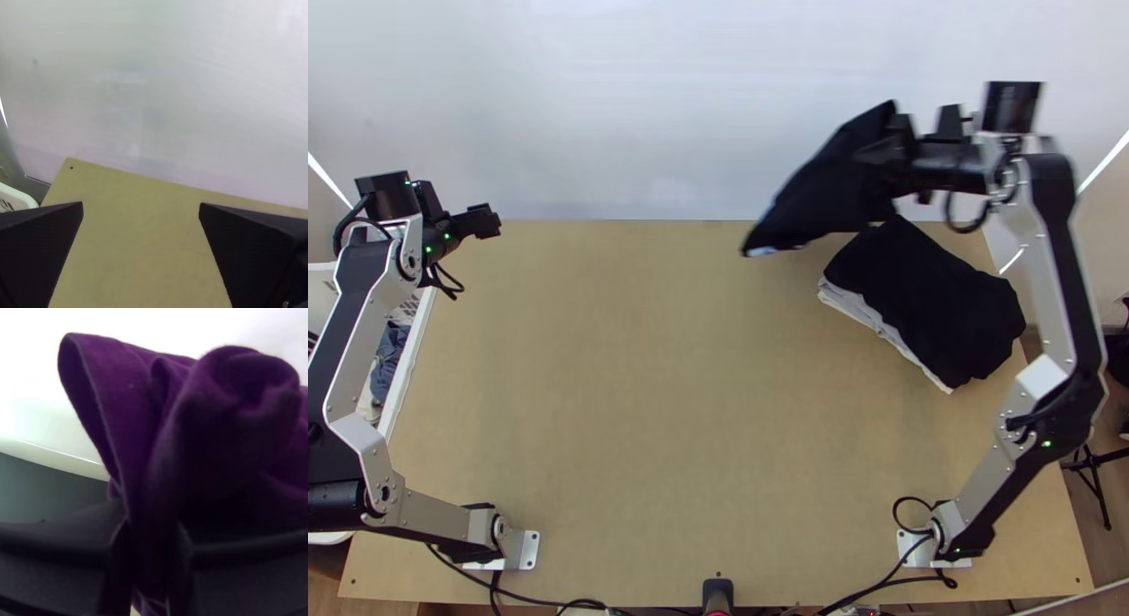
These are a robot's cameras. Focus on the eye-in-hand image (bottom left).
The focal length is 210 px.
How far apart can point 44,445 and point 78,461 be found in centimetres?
29.0

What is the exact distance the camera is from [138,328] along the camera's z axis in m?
0.347

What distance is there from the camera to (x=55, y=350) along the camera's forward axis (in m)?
0.408

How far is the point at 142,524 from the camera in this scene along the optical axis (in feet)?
0.227

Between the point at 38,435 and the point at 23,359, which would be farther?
the point at 38,435

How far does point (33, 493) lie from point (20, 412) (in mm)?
1032

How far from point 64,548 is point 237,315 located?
402mm

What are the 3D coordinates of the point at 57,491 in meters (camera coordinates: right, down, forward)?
(-0.801, 0.258, 1.651)

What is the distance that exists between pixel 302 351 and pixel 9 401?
910mm

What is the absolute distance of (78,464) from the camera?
1421mm

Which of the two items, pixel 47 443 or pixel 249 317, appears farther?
pixel 47 443

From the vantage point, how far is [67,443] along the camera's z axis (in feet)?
3.371

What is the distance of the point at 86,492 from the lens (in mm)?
1795

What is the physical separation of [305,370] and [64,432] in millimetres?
913

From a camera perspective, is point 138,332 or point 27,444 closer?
point 138,332

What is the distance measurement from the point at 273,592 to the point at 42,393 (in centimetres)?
72.0

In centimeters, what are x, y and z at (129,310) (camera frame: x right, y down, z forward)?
(-4.4, -26.6, 30.8)

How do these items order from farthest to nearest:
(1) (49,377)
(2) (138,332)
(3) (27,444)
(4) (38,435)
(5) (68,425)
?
(3) (27,444) → (4) (38,435) → (5) (68,425) → (1) (49,377) → (2) (138,332)

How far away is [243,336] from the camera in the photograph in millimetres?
328

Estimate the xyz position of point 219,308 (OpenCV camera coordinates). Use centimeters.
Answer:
(11.3, -25.6, 28.0)

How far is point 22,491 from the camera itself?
148.4cm

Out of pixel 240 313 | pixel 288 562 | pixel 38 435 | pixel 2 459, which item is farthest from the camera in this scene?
pixel 2 459

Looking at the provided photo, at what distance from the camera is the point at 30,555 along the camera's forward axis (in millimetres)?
39
